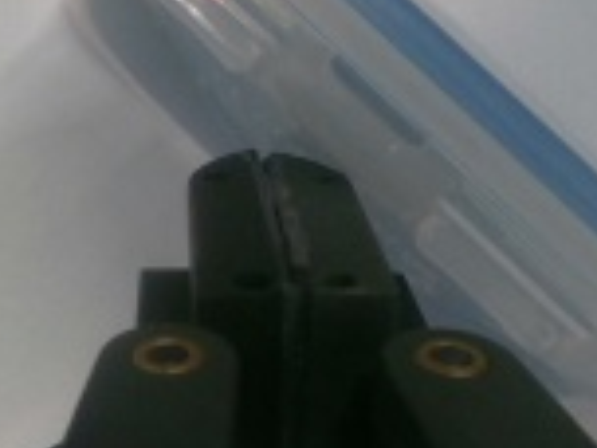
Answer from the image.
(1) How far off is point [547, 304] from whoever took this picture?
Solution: 4.3in
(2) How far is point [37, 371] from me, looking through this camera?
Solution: 5.1in
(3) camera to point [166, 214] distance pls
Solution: 5.6in
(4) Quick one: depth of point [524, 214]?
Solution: 3.9in
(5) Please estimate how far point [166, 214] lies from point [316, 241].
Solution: 2.1in
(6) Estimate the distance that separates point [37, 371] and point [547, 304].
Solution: 3.0in
